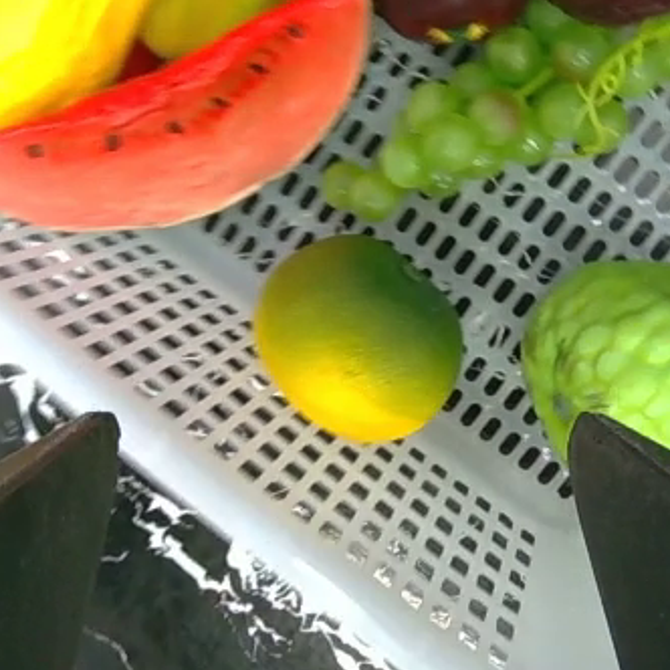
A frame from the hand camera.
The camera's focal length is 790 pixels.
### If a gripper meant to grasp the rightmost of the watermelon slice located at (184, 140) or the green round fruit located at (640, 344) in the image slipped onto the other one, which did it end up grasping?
the watermelon slice

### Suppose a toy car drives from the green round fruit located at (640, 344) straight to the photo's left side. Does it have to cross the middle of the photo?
yes

